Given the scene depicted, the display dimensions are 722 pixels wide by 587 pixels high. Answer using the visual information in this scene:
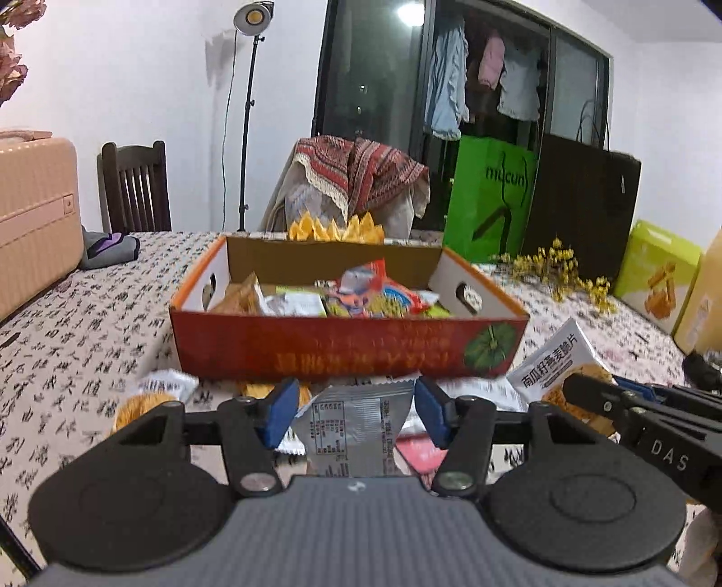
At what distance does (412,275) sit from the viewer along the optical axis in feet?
1.68

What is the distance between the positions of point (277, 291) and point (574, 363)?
1.272 ft

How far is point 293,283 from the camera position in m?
0.49

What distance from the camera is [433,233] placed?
11.295 ft

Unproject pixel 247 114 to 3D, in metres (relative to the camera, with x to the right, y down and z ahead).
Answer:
(-0.575, -0.963, 1.493)

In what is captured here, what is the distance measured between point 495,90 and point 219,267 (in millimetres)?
3182

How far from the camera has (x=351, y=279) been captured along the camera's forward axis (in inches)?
15.44

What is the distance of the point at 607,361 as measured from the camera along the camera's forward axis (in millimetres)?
373

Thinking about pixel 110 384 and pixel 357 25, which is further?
pixel 357 25

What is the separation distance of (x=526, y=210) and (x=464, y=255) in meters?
0.20

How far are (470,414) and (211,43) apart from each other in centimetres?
199.0

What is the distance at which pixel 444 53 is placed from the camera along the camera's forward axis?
2.17m

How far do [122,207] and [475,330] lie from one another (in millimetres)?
934

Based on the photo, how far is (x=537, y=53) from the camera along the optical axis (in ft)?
7.31

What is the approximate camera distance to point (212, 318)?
247 mm

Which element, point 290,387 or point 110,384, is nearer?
point 290,387

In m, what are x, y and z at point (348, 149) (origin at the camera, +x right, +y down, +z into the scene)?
(-0.038, -0.601, 1.248)

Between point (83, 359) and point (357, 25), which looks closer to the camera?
point (83, 359)

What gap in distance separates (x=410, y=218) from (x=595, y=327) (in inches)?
40.17

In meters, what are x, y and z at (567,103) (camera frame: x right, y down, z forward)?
(1.684, -1.586, 1.974)

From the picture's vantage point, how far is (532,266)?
60.3cm

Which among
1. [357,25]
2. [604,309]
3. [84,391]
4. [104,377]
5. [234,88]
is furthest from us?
[357,25]

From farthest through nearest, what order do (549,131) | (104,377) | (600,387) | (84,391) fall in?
(549,131) → (104,377) → (84,391) → (600,387)
